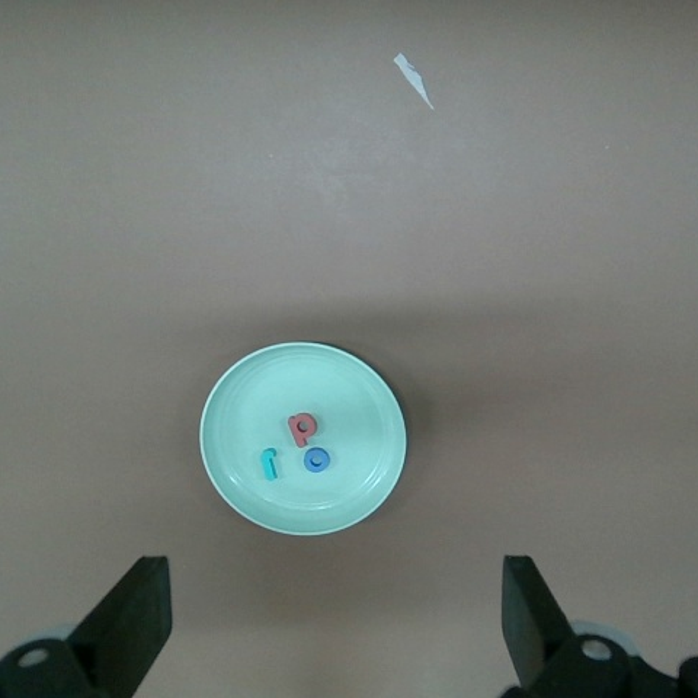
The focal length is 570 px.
With 19 centimetres more along my pointing direction, would I still be short of the green plate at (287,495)? True or false? True.
The green plate left of the gripper? True or false? True.
